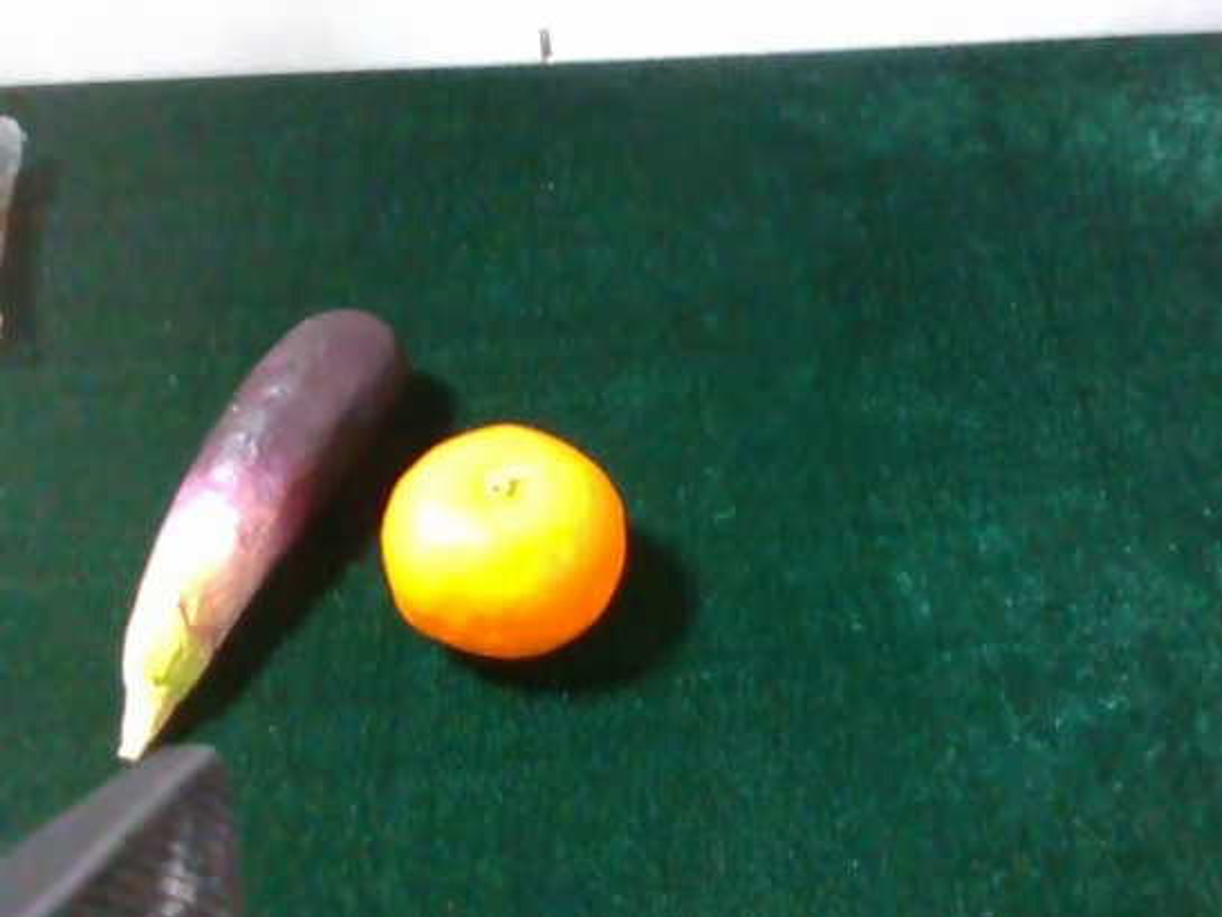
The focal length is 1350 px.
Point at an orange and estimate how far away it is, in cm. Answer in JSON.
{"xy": [501, 541], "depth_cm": 39.9}
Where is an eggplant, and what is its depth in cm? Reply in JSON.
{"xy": [261, 505], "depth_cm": 43.3}
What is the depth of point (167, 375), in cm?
51.5
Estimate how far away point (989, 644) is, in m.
0.434
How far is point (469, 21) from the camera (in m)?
0.635
